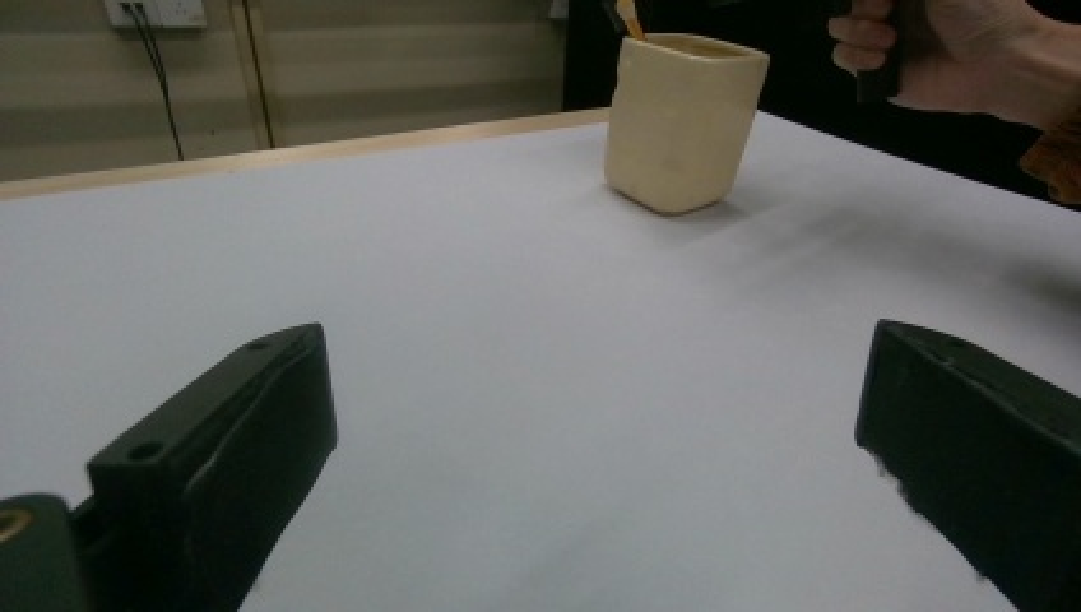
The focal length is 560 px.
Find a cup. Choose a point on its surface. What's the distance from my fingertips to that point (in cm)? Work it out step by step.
Where the fingertips would meet: at (588, 342), depth ≈ 11.4 cm
Cup: at (692, 77), depth ≈ 34.8 cm
Ahead = object depth - fingertip depth = 34.8 - 11.4 = 23.4 cm
Right of the fingertips ≈ 8.6 cm
Down from the fingertips ≈ -15.2 cm
Total distance = √(ahead² + right² + down²) = √(23.4² + 8.6² + (-15.2)²) = 29.2 cm
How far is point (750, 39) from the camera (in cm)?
110.0
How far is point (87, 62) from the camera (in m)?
1.11
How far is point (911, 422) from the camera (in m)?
0.08
